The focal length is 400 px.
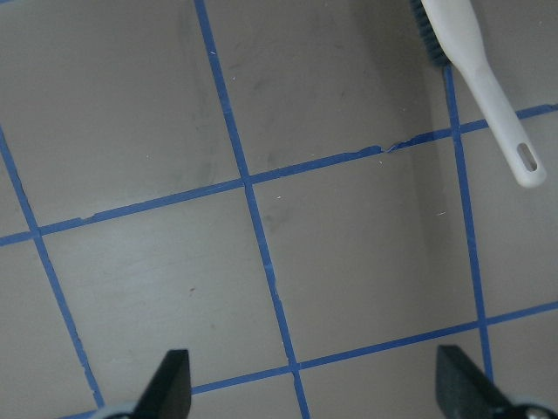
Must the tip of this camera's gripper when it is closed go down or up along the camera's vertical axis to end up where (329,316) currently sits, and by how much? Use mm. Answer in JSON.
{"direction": "down", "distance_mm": 73}

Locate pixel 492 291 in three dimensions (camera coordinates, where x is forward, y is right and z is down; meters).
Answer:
(0.491, 0.254, 0.103)

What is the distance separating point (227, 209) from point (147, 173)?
95mm

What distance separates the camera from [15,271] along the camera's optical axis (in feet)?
1.522

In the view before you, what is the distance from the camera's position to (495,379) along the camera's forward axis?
51.8 centimetres

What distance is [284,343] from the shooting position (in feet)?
1.628

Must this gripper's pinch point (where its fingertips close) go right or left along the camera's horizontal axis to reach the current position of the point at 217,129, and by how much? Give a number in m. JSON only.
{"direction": "left", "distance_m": 0.083}

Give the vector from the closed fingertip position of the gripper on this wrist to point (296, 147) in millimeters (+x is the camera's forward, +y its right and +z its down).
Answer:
(286, 2, -126)

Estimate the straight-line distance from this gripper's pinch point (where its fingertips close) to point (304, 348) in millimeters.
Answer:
359

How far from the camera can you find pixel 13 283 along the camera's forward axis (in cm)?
46.7

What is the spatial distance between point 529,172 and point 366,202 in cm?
16.3

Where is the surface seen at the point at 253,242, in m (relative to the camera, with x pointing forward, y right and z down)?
(0.467, -0.036, 0.041)

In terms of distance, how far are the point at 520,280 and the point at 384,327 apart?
0.574ft

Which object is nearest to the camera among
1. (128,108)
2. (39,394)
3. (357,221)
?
(128,108)

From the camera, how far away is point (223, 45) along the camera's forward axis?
420 millimetres

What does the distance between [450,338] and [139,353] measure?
15.18 inches

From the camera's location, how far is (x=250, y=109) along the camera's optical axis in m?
0.435

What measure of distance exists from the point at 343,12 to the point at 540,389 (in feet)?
1.739

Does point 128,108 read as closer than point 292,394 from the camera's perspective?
Yes

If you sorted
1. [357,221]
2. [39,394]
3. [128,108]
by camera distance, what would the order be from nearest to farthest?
1. [128,108]
2. [357,221]
3. [39,394]

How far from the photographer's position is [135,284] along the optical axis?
1.550 ft

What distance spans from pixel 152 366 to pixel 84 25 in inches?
15.49

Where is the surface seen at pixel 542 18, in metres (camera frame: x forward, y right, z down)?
(0.426, 0.275, -0.200)

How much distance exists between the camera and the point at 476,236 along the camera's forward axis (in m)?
0.476

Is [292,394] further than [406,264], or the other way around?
[292,394]

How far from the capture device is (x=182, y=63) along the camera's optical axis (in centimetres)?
42.3

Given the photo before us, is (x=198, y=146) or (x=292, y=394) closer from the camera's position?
(x=198, y=146)
